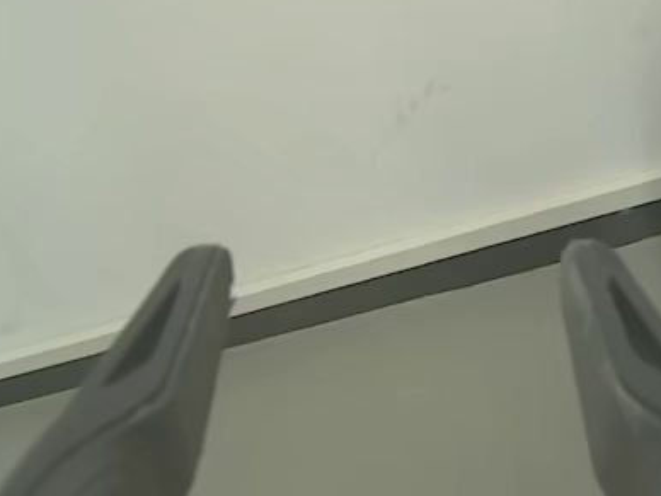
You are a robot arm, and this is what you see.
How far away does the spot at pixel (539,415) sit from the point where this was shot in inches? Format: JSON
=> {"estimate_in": 25.8}
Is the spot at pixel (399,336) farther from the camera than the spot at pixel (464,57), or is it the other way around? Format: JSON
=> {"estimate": "spot at pixel (399,336)"}
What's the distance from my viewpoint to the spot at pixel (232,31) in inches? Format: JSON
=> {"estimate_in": 25.9}
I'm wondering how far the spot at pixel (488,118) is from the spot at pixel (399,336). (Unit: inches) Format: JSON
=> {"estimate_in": 9.1}
